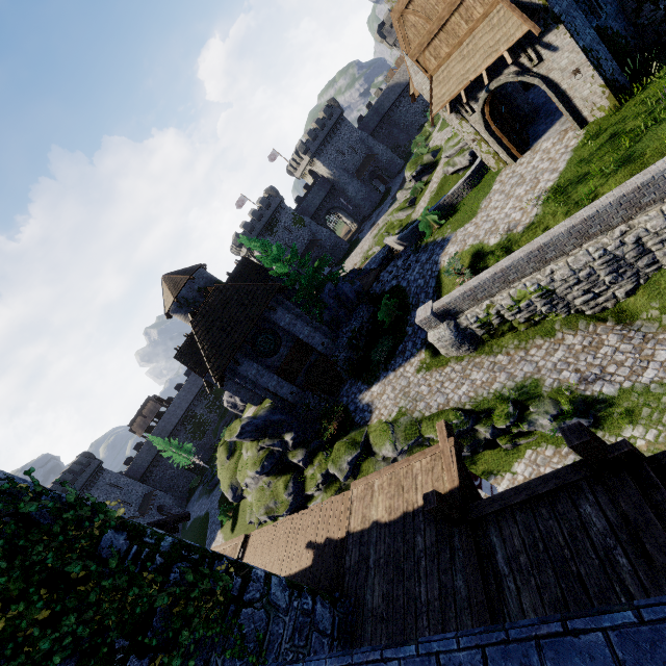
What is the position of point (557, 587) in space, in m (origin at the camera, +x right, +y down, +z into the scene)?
(3.52, 4.00, 5.23)

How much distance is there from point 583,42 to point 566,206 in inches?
223

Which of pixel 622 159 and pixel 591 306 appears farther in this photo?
pixel 591 306

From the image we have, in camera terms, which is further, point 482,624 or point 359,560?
point 359,560

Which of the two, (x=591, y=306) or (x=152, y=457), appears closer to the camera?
(x=591, y=306)

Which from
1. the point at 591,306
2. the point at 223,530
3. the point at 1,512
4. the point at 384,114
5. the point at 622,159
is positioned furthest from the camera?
the point at 384,114

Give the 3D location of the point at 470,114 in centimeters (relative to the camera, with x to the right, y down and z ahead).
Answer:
(684, -1081, 1652)

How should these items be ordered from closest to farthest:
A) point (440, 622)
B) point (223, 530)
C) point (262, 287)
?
1. point (440, 622)
2. point (262, 287)
3. point (223, 530)

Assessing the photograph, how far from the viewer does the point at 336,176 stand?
60562 millimetres

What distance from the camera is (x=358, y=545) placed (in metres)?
9.11

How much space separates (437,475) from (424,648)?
20.6 ft

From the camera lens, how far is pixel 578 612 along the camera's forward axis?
189 cm

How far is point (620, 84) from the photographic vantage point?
12.7 metres

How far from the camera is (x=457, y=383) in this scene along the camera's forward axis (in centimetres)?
1590

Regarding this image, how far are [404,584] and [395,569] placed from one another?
40 cm

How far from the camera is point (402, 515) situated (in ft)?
27.7

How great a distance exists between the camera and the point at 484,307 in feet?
49.0

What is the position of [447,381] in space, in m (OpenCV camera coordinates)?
(5.65, 2.38, 16.38)

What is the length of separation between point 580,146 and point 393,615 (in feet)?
57.6

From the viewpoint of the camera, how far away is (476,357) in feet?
52.6

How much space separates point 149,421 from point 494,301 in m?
58.5

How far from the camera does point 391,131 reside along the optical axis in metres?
64.6

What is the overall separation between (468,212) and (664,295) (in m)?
9.75
